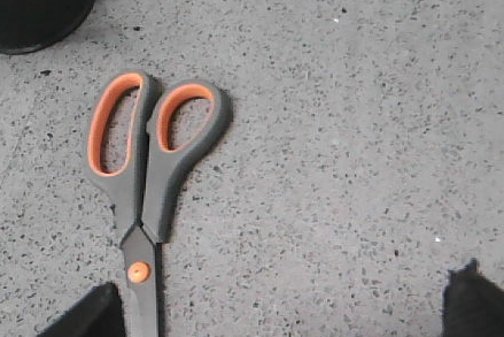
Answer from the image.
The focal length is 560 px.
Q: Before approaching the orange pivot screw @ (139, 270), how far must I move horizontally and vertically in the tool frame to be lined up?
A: left: 2.7 in, down: 2.7 in
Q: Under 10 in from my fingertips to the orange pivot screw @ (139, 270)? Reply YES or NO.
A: YES
